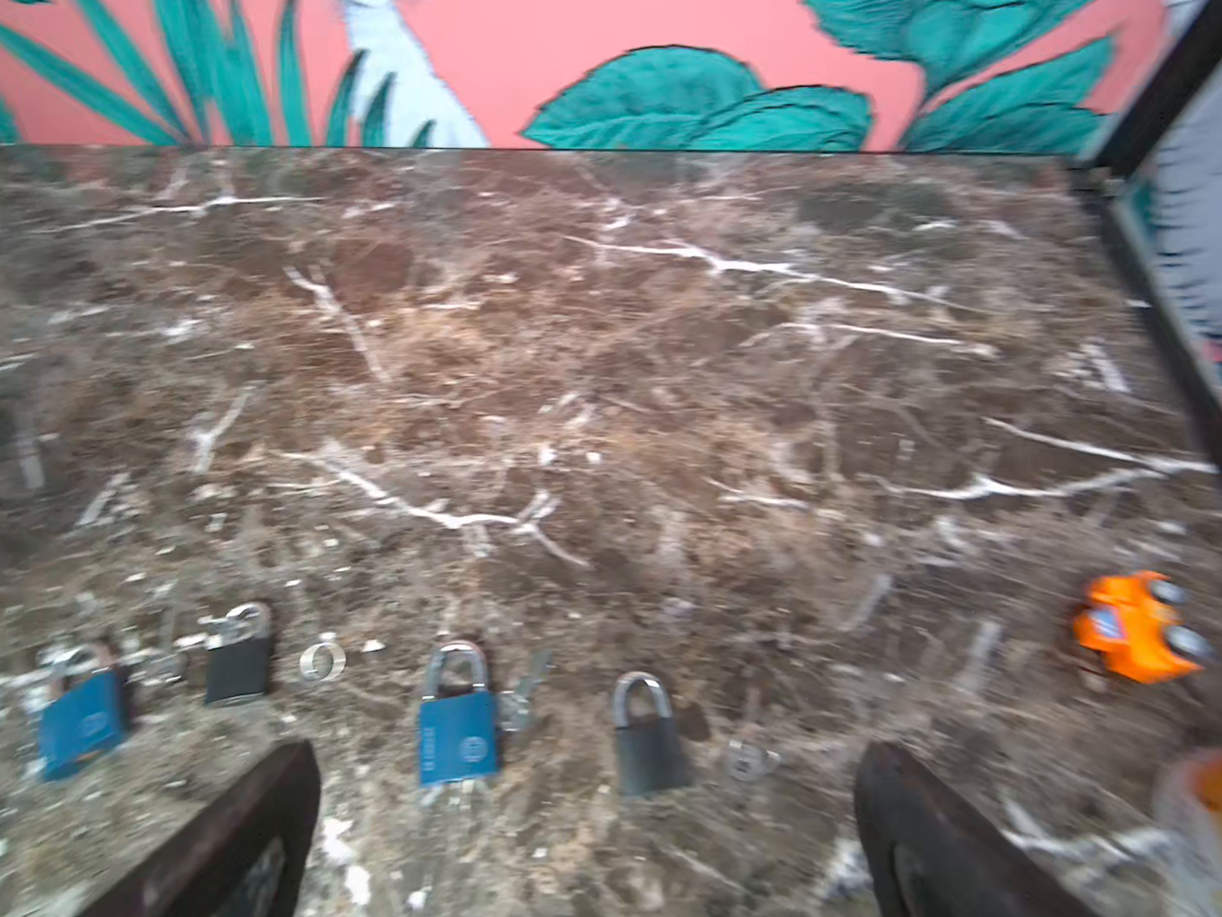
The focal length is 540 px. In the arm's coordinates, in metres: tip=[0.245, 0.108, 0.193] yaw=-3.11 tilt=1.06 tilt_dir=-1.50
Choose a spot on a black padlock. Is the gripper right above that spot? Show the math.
Black padlock: pixel (650, 758)
Going straight down, the gripper lands at: (606, 824)
Error right in the picture ≈ 0.021 m
Error up in the picture ≈ 0.023 m
Picture right, in the arm's axes = (cos(yaw), sin(yaw)) = (cos(-3.11), sin(-3.11)) = (-1.000, -0.032)
Picture up, in the arm's axes = (-sin(yaw), cos(yaw)) = (0.032, -1.000)
Move = error right × picture right + error up × picture up = 0.021 × (-1.000, -0.032) + 0.023 × (0.032, -1.000) = (-0.020, -0.024) m
Target = tip + move = (0.245, 0.108) + (-0.020, -0.024) = (0.225, 0.084) m
Distance to move = √((-0.020)² + (-0.024)²) = 0.031 m
Lined up (within 0.02 m)? 0.031 ≥ 0.02, so no
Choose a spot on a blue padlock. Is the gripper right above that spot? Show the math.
Blue padlock: pixel (456, 732)
Going straight down, the gripper lands at: (606, 824)
Error right in the picture ≈ -0.071 m
Error up in the picture ≈ 0.035 m
Picture right, in the arm's axes = (cos(yaw), sin(yaw)) = (cos(-3.11), sin(-3.11)) = (-1.000, -0.032)
Picture up, in the arm's axes = (-sin(yaw), cos(yaw)) = (0.032, -1.000)
Move = error right × picture right + error up × picture up = -0.071 × (-1.000, -0.032) + 0.035 × (0.032, -1.000) = (0.072, -0.033) m
Target = tip + move = (0.245, 0.108) + (0.072, -0.033) = (0.317, 0.075) m
Distance to move = √(0.072² + (-0.033)²) = 0.079 m
Lined up (within 0.02 m)? 0.079 ≥ 0.02, so no
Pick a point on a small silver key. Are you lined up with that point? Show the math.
Small silver key: pixel (516, 698)
Going straight down, the gripper lands at: (606, 824)
Error right in the picture ≈ -0.045 m
Error up in the picture ≈ 0.051 m
Picture right, in the arm's axes = (cos(yaw), sin(yaw)) = (cos(-3.11), sin(-3.11)) = (-1.000, -0.032)
Picture up, in the arm's axes = (-sin(yaw), cos(yaw)) = (0.032, -1.000)
Move = error right × picture right + error up × picture up = -0.045 × (-1.000, -0.032) + 0.051 × (0.032, -1.000) = (0.047, -0.050) m
Target = tip + move = (0.245, 0.108) + (0.047, -0.050) = (0.292, 0.058) m
Distance to move = √(0.047² + (-0.050)²) = 0.069 m
Lined up (within 0.02 m)? 0.069 ≥ 0.02, so no
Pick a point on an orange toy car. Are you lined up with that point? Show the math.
Orange toy car: pixel (1130, 627)
Going straight down, the gripper lands at: (606, 824)
Error right in the picture ≈ 0.248 m
Error up in the picture ≈ 0.070 m
Picture right, in the arm's axes = (cos(yaw), sin(yaw)) = (cos(-3.11), sin(-3.11)) = (-1.000, -0.032)
Picture up, in the arm's axes = (-sin(yaw), cos(yaw)) = (0.032, -1.000)
Move = error right × picture right + error up × picture up = 0.248 × (-1.000, -0.032) + 0.070 × (0.032, -1.000) = (-0.246, -0.078) m
Target = tip + move = (0.245, 0.108) + (-0.246, -0.078) = (-0.001, 0.030) m
Distance to move = √((-0.246)² + (-0.078)²) = 0.258 m
Lined up (within 0.02 m)? 0.258 ≥ 0.02, so no
